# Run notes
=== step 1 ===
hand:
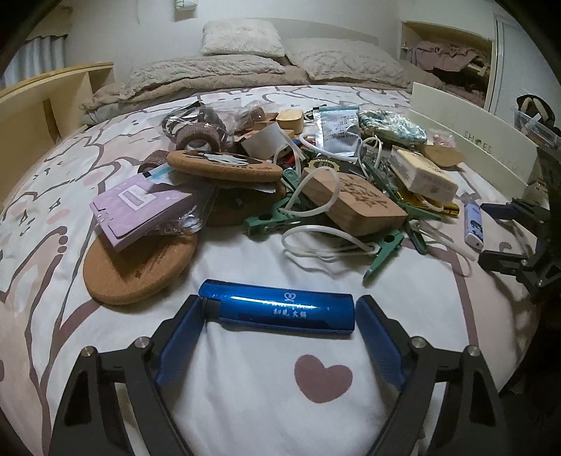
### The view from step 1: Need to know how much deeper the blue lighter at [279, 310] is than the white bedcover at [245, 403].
26 millimetres

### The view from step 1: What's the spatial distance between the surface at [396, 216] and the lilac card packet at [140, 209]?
175 millimetres

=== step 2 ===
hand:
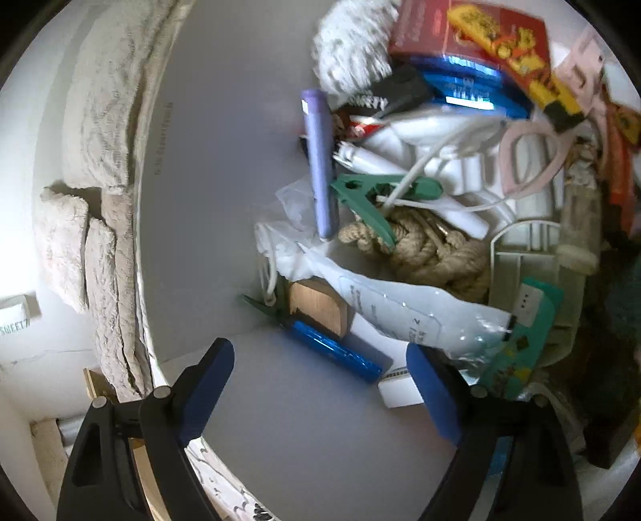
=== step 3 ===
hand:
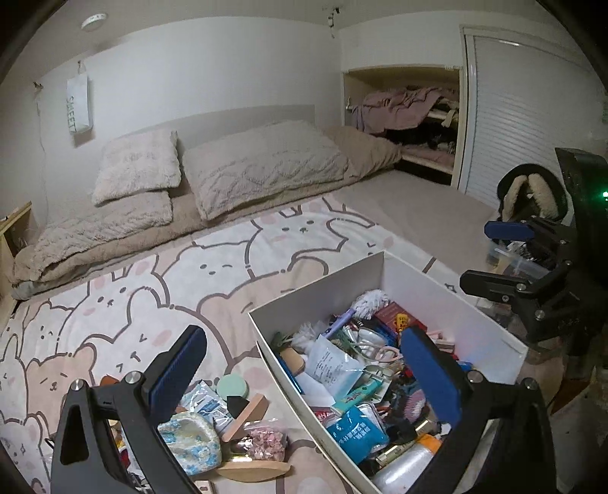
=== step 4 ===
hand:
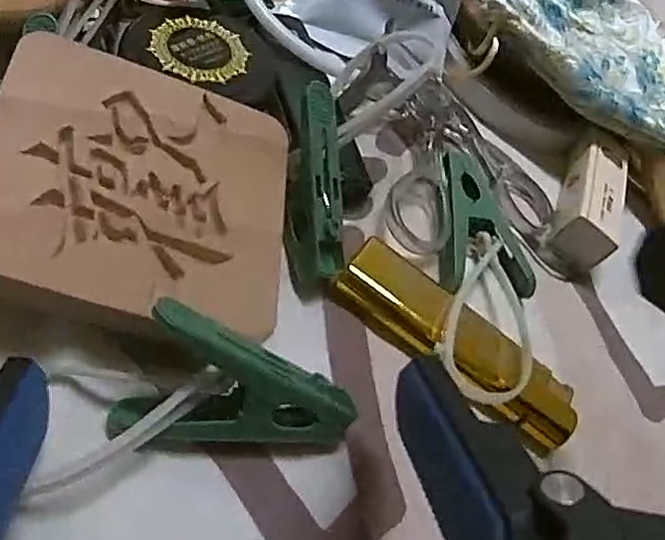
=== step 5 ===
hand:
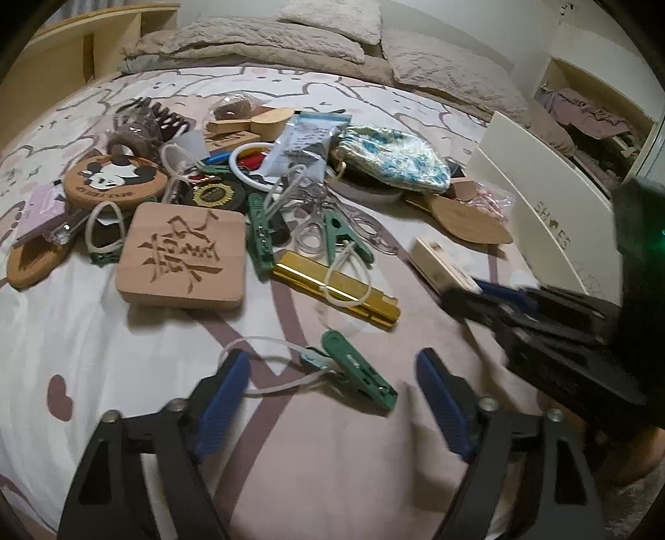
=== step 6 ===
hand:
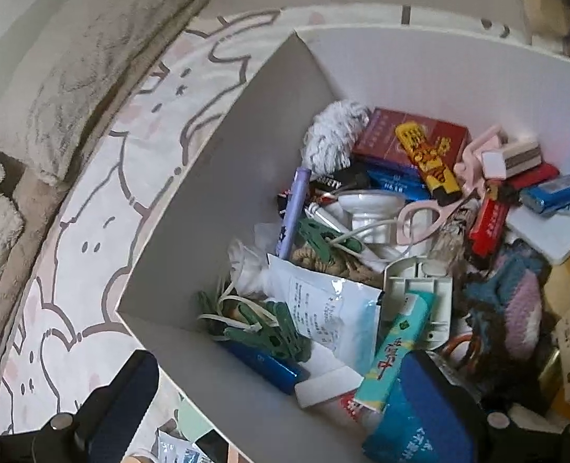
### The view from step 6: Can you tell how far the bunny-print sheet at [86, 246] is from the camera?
454 millimetres

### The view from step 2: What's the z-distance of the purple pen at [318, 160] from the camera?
98 millimetres

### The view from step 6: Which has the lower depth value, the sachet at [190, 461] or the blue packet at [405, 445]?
The blue packet

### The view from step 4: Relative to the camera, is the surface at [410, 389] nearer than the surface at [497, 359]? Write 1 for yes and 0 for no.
1

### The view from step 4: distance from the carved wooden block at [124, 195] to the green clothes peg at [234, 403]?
51 millimetres

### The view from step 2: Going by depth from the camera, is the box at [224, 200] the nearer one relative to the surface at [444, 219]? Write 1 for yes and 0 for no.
0

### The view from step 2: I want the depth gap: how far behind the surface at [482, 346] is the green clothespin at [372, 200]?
35 millimetres

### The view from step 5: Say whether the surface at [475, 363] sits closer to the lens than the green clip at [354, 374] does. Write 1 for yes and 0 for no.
0

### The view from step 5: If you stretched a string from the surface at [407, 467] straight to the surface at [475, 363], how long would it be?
80 millimetres

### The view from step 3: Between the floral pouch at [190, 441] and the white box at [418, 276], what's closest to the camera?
The floral pouch

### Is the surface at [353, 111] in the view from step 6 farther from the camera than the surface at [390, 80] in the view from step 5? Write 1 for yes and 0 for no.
0

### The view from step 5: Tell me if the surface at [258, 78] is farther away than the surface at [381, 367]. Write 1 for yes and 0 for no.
1

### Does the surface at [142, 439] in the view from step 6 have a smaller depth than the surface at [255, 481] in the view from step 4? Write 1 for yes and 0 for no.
0

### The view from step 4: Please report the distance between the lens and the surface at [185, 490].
121 millimetres

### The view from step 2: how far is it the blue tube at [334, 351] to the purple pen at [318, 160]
113 millimetres

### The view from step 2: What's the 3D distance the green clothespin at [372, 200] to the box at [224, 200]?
71 millimetres

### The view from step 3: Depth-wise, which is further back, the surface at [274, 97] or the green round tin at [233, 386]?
The surface at [274, 97]

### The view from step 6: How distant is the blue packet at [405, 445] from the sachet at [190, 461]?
197 millimetres

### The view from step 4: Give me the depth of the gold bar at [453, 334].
161 millimetres

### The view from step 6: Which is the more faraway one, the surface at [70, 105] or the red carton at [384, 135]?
The surface at [70, 105]

